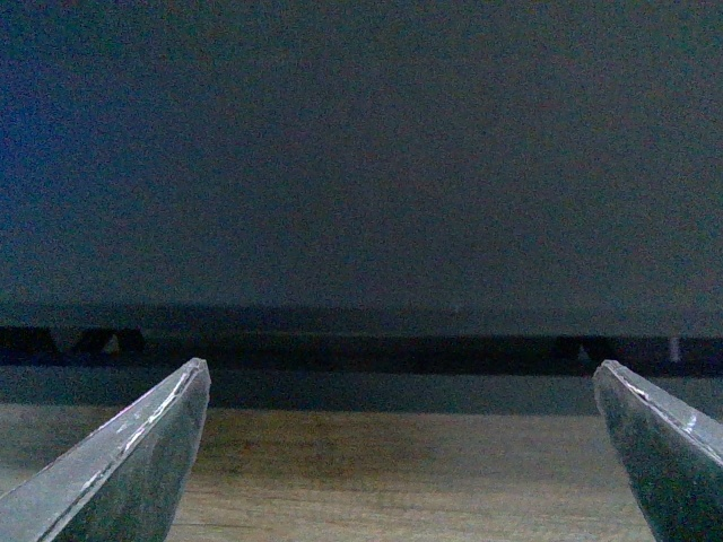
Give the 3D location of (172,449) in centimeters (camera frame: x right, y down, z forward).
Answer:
(-3.6, 3.3, 8.5)

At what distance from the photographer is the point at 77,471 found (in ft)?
0.217

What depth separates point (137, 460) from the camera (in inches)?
2.91

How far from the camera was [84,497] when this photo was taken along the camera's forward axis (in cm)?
6.3

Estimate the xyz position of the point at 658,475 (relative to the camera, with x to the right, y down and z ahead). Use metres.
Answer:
(0.055, 0.037, 0.083)

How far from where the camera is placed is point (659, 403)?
3.28 inches

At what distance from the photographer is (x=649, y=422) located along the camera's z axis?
0.276 feet

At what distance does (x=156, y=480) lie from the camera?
8.0cm

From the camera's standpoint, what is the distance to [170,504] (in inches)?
3.37

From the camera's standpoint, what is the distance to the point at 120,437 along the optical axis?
0.241 feet

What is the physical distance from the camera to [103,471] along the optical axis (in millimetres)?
67

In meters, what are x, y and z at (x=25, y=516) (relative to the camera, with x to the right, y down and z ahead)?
(-0.044, 0.032, 0.059)
